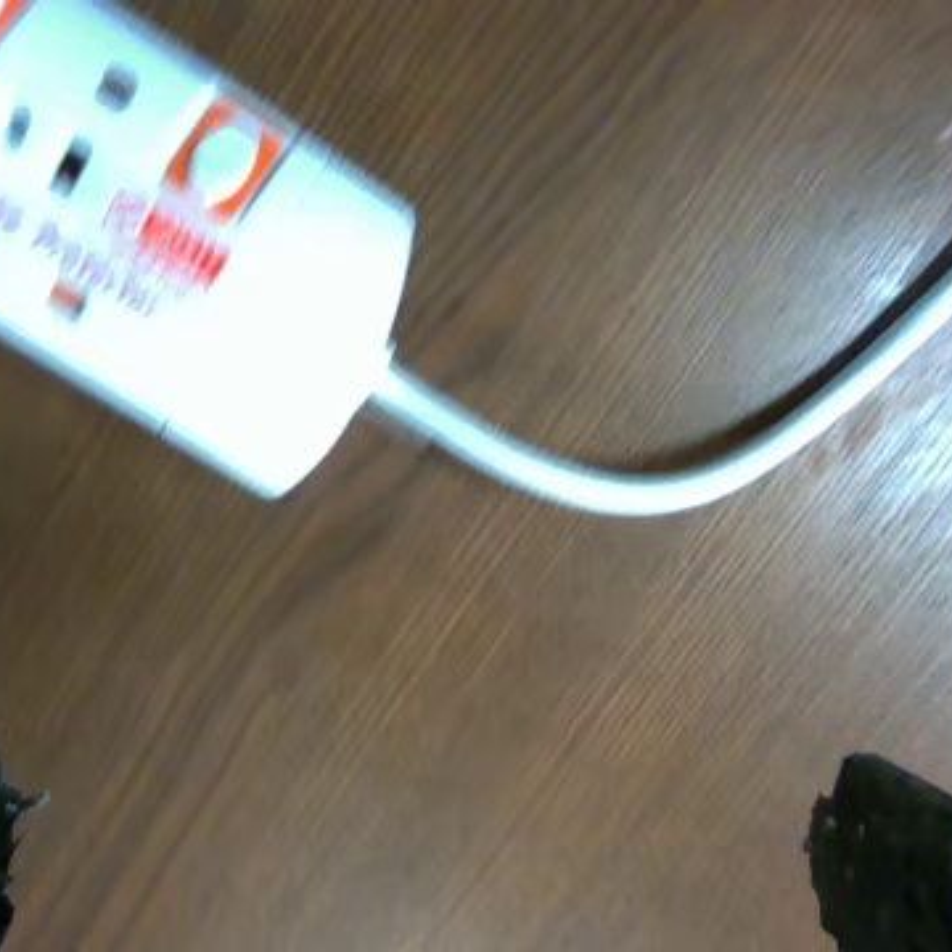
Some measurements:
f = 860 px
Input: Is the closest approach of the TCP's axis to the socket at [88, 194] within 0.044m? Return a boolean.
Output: false
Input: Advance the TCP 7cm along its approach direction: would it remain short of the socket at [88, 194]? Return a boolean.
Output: true
